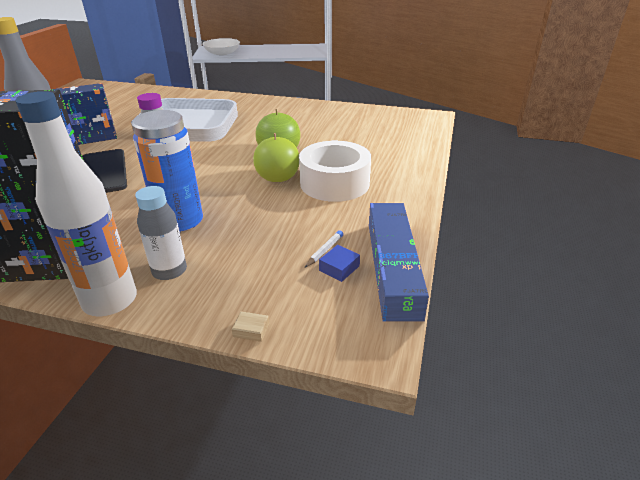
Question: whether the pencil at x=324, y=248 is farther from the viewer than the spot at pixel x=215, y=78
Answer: No

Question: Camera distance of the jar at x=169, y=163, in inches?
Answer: About 23 inches

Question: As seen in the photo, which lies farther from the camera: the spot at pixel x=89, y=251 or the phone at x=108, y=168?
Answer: The phone at x=108, y=168

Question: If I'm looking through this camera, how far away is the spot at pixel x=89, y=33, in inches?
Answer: About 195 inches

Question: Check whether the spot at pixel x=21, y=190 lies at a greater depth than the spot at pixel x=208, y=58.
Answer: No

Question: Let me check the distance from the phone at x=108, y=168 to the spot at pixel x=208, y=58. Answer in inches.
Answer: About 55 inches

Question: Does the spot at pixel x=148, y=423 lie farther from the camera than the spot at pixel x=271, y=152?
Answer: Yes

